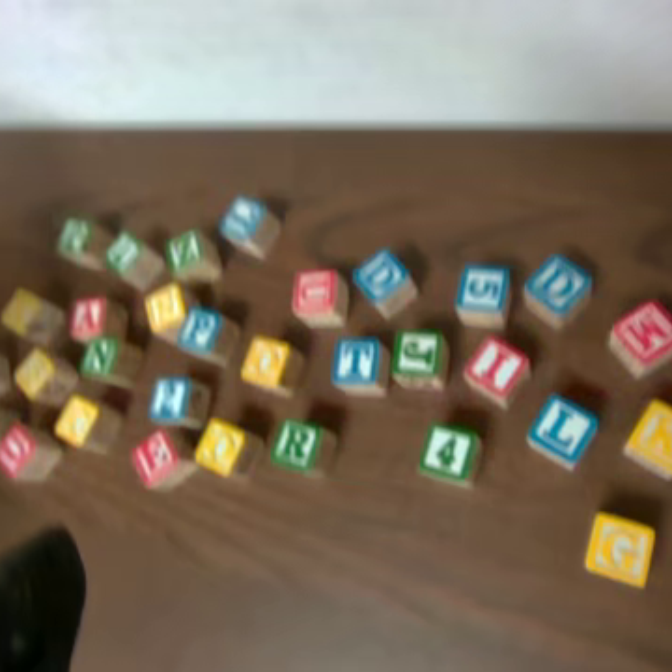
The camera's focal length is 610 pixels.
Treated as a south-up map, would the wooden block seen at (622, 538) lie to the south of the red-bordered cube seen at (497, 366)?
no

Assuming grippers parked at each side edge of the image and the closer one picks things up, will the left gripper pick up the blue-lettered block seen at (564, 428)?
no

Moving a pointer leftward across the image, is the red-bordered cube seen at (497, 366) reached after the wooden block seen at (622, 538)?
yes

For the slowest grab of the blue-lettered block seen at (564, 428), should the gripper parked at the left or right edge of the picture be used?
left

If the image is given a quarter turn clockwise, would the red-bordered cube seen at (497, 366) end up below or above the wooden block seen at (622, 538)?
above

